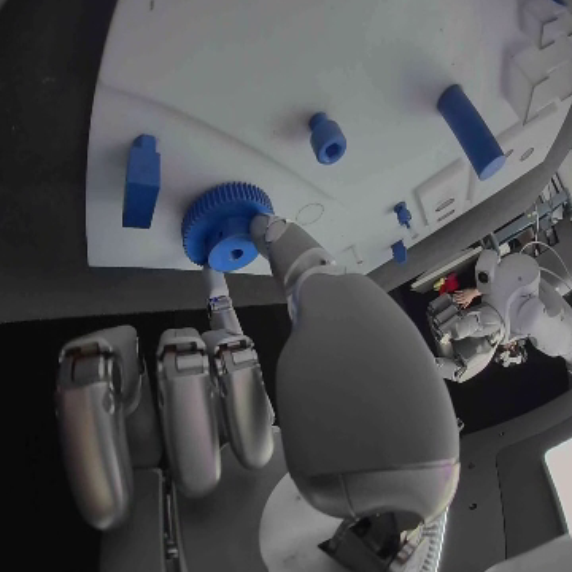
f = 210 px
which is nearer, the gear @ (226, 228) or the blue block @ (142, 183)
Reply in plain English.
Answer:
The blue block, I think.
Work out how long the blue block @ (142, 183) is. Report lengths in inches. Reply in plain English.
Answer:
Around 1.2 inches, longest side.
